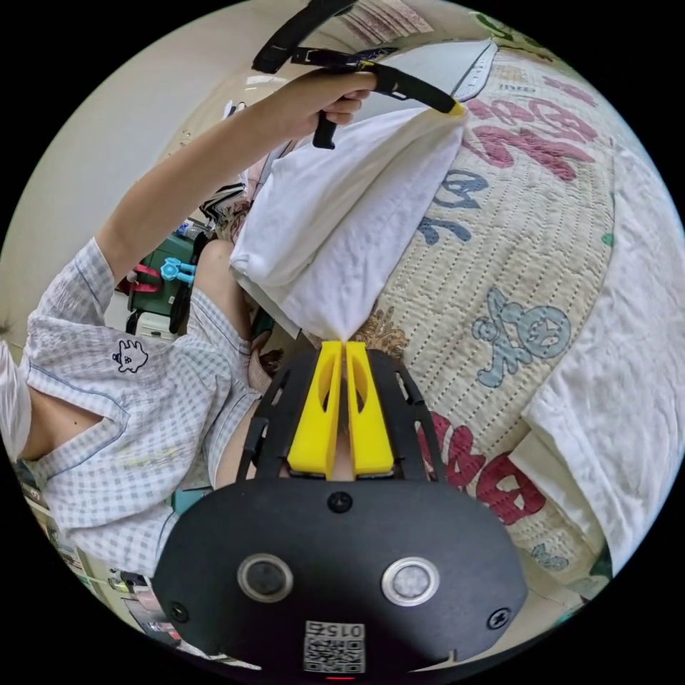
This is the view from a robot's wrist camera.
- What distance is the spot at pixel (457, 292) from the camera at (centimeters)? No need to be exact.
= 17
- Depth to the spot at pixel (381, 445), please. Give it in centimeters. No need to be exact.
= 6
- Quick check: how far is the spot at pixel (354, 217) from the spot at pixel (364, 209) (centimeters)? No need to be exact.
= 2
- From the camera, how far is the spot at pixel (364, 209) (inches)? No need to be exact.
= 10
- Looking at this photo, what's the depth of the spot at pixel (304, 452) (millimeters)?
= 63
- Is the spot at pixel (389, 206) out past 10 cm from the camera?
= Yes
